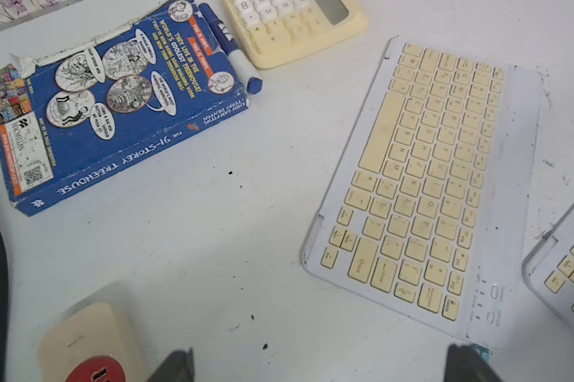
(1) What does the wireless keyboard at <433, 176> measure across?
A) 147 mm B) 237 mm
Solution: A) 147 mm
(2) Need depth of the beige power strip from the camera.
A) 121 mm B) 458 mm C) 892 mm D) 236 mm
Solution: D) 236 mm
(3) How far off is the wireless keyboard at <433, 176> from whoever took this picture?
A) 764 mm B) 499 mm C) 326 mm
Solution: C) 326 mm
